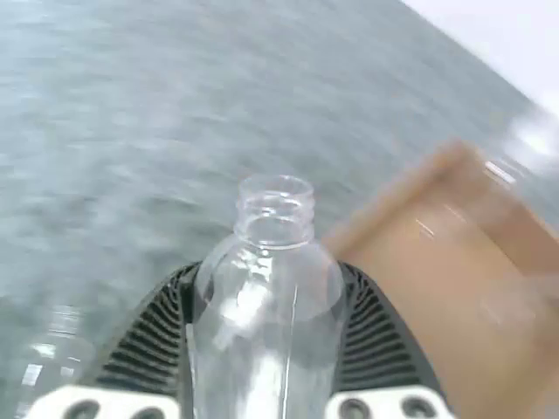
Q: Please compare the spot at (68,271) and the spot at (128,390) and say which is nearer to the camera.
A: The spot at (128,390).
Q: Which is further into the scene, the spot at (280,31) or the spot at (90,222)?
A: The spot at (280,31).
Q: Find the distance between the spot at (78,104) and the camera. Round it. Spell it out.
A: Thirty-two centimetres.
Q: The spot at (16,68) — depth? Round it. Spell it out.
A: Thirty-two centimetres.
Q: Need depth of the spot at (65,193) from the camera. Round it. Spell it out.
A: Twenty-nine centimetres.
